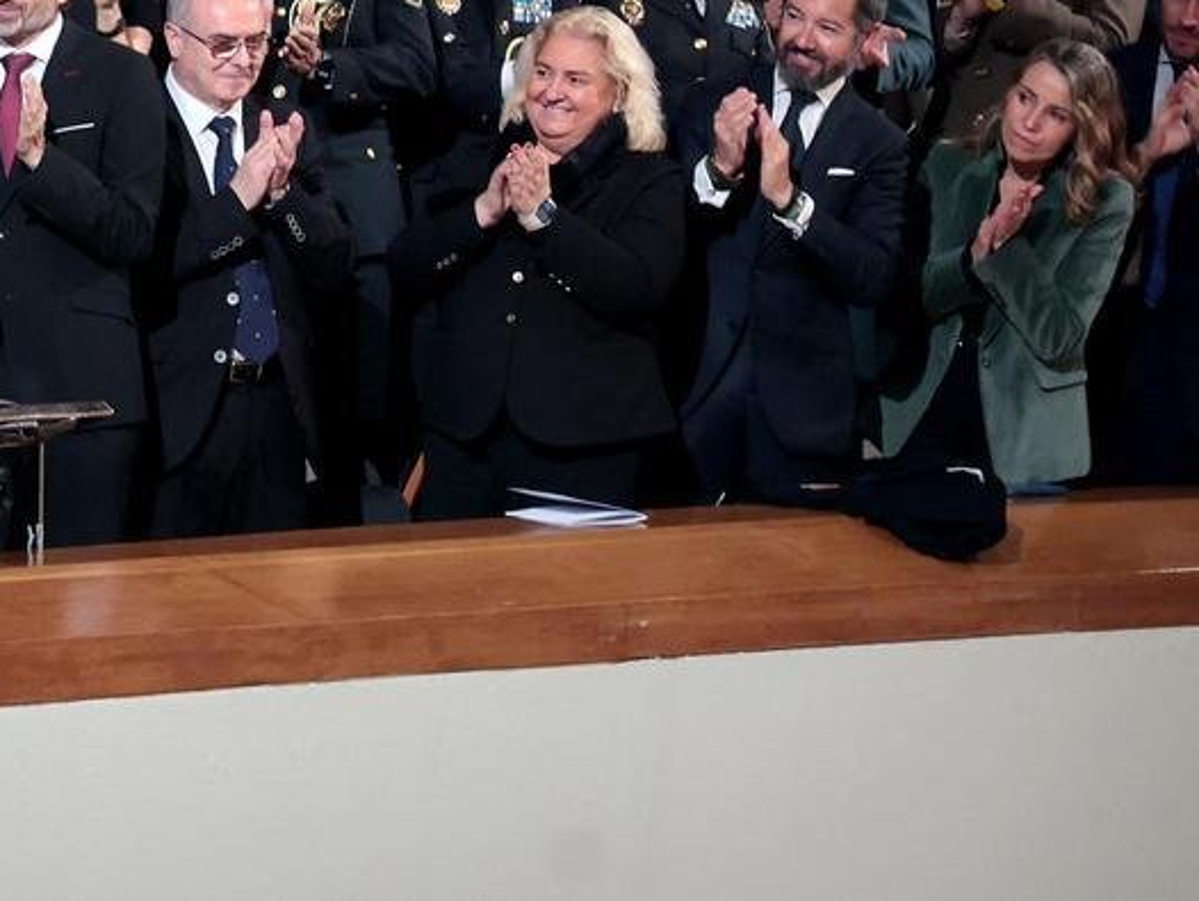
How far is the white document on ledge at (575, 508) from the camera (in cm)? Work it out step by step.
Edges: (508, 501), (645, 524)
Physical size ~ 17.4 cm
Size in the image = sqrt((645 - 508)**2 + (524 - 501)**2) = 139 px
Focal length ~ 7150 px
Depth = focal length * physical size / size in the image = 7150 * 17.4 / 139 = 895.0 cm
